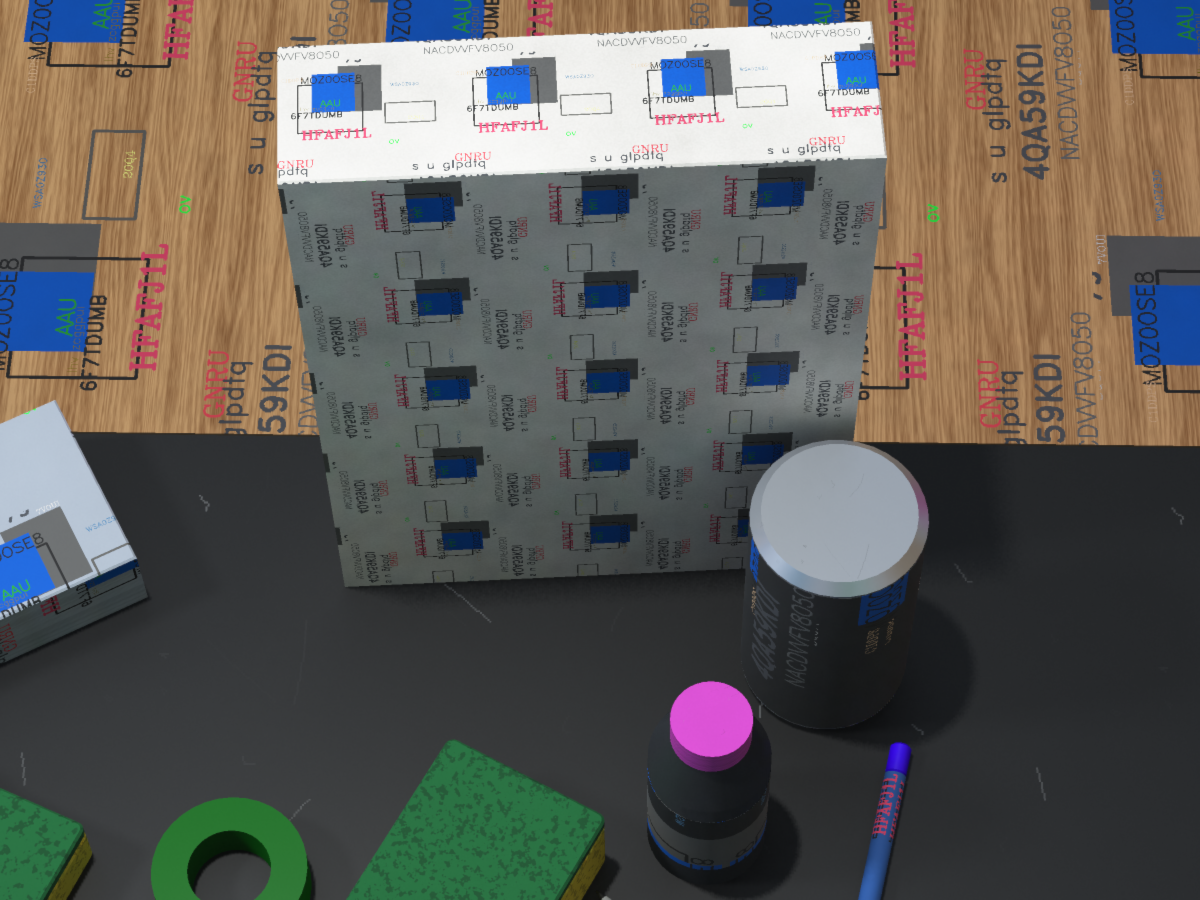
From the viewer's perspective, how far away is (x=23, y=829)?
4.044 ft

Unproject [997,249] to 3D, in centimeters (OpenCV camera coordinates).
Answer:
(29.1, -14.7, 237.3)

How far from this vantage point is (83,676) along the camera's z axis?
1.29m

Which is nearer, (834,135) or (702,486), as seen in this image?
(834,135)

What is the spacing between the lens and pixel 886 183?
94.60 inches

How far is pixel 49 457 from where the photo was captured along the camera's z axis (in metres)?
1.30

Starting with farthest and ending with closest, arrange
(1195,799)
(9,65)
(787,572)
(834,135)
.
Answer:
(9,65), (1195,799), (787,572), (834,135)

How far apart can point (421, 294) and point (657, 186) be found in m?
0.10

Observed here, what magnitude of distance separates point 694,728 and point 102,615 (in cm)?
27.3

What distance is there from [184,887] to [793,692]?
24.5 centimetres

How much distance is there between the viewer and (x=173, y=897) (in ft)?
4.02

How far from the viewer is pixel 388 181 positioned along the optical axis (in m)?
1.06

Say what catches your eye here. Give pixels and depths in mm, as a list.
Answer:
- box (576, 287): 1125 mm
- bottle (708, 785): 1179 mm

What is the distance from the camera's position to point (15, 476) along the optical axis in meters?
1.30

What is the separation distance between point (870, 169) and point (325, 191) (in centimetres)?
18.0

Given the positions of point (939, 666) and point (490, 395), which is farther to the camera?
point (939, 666)

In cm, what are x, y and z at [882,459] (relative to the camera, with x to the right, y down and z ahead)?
(10.5, 0.4, 120.0)

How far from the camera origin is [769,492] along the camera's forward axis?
1193 mm
